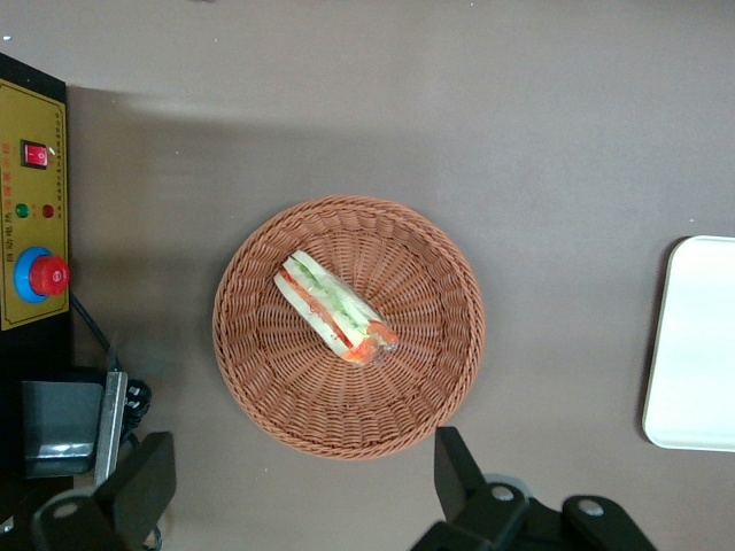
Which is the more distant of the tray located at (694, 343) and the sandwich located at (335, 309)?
The tray.
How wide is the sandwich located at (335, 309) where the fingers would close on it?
5.4 centimeters.
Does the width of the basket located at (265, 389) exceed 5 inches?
Yep.
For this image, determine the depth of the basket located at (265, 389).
51.7 centimeters.
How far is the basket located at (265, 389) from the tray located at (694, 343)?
52.0 centimeters.
